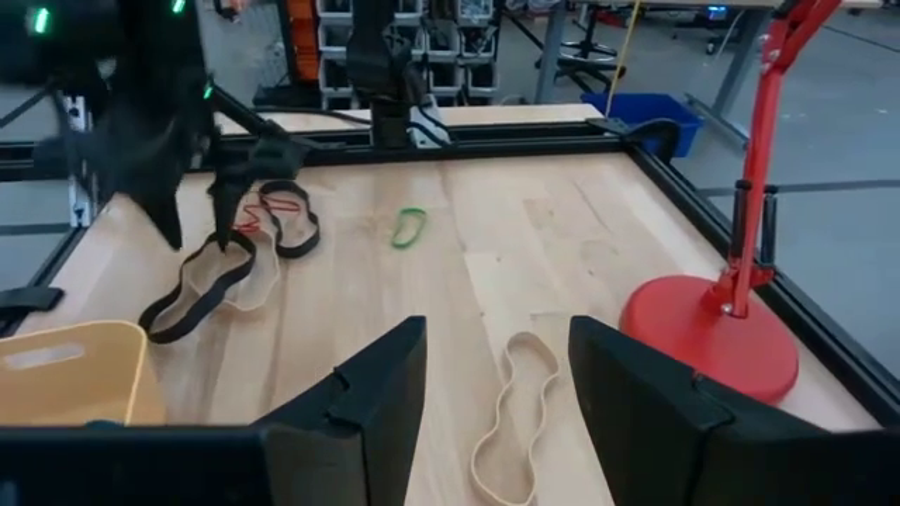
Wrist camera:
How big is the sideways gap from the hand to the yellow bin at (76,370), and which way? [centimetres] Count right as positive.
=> -28.0
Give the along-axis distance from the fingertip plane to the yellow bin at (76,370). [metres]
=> 0.176
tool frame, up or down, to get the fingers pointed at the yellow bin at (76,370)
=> down
